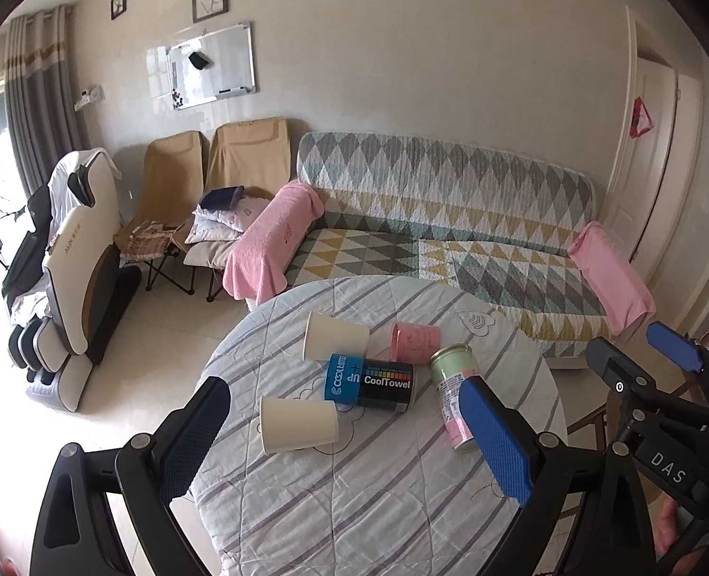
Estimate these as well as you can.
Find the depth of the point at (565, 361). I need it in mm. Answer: 1016 millimetres
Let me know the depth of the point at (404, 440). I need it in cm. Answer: 33.2 centimetres
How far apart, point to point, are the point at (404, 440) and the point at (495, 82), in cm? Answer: 156.4 centimetres
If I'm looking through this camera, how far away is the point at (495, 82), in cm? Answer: 106.4 centimetres
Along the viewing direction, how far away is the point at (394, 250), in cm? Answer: 127.7 centimetres
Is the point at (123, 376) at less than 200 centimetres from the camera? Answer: yes
